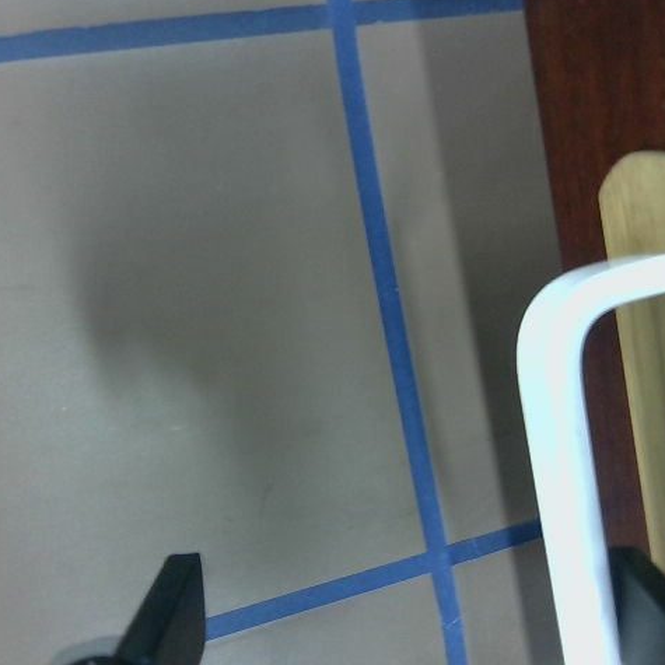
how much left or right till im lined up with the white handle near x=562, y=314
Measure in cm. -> Roughly 3.3 cm right for the white handle near x=562, y=314.
